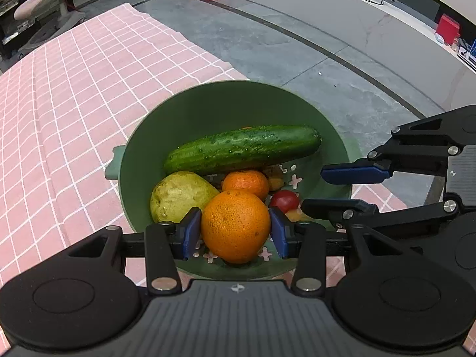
Looking at this photo, which side of the yellow-green pear seen at (177, 194) holds the red tomato seen at (285, 199), left or right?
Answer:
right
In the horizontal range covered by the red tomato seen at (285, 199) and the yellow-green pear seen at (177, 194), is the red tomato seen at (285, 199) at the right or left end?
Answer:
right
